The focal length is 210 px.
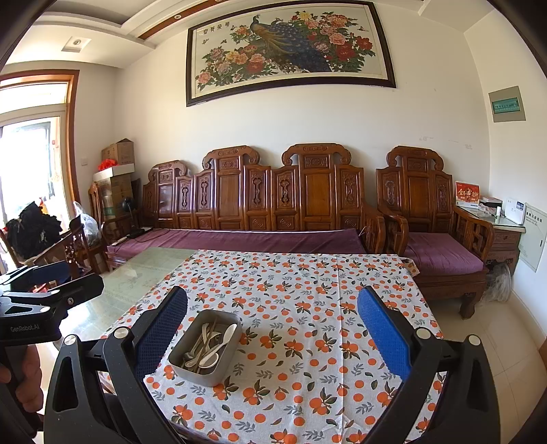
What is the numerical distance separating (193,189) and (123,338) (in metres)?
1.880

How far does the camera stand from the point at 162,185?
6.125ft

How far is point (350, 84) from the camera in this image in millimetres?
1258

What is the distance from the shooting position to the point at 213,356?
0.413 m

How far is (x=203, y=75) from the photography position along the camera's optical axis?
145.8 centimetres

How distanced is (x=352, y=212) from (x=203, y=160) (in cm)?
129.8

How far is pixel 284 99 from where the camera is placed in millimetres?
1429

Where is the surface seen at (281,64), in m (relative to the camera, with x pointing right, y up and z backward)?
(0.077, 1.338, -1.302)

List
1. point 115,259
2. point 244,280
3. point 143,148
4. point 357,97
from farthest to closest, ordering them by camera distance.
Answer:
point 143,148, point 115,259, point 357,97, point 244,280

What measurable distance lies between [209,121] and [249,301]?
1.611 metres

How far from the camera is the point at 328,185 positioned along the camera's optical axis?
1.486m

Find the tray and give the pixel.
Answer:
(202, 371)

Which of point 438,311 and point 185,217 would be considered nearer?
point 438,311

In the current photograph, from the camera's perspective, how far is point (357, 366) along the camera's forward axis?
0.375 metres

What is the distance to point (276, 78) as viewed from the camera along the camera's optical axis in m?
1.360

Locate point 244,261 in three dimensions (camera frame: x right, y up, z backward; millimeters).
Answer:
(-124, -137, -923)

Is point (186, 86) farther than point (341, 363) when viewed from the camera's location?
Yes

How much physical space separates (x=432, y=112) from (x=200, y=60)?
2095mm
